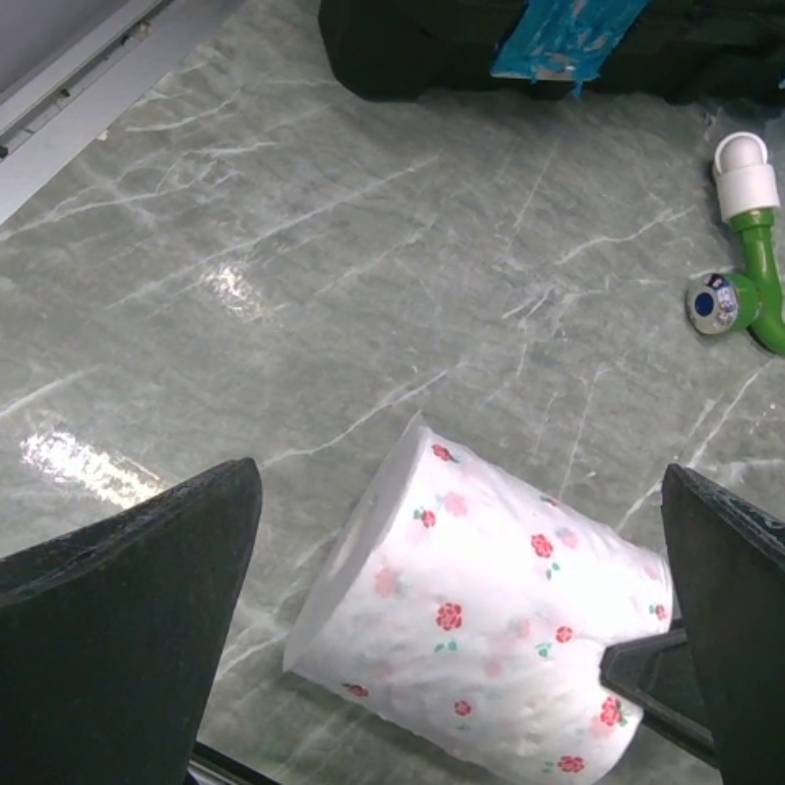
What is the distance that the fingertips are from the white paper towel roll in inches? approx. 3.9 inches
